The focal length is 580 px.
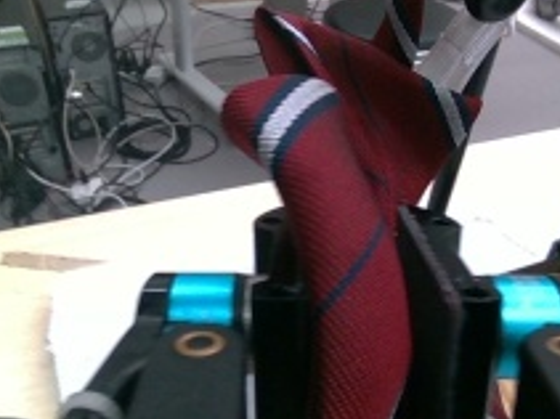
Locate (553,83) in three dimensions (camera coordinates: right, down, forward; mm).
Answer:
(952, -439, 1982)

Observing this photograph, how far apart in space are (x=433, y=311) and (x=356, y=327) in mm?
13

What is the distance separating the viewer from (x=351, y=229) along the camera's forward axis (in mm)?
78

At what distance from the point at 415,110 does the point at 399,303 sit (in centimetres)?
6.9

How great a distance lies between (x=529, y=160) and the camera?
1.329 ft

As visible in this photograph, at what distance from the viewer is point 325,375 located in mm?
77

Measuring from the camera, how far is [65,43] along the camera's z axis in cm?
143.2

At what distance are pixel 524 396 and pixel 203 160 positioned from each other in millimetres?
1501

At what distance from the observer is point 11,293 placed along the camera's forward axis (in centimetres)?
31.6

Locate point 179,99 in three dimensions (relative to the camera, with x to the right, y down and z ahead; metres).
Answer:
(-0.304, -0.334, 1.771)

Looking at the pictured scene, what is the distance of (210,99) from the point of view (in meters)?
1.654

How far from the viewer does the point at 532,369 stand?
0.218 ft

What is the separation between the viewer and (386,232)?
0.080 m

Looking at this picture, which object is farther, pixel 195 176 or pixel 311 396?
pixel 195 176

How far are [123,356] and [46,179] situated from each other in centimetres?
140.4

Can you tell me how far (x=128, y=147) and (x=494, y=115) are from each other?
1.111 meters

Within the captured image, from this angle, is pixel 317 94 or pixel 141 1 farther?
pixel 141 1

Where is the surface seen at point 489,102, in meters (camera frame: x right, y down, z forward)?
(0.685, -0.350, 1.867)

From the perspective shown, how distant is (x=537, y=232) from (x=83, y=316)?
0.259 meters

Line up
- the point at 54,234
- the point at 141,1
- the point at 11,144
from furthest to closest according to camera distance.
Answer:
1. the point at 141,1
2. the point at 11,144
3. the point at 54,234

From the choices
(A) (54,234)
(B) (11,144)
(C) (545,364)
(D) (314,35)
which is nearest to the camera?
(C) (545,364)

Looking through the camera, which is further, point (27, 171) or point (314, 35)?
point (27, 171)

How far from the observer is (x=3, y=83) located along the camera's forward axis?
1252 mm
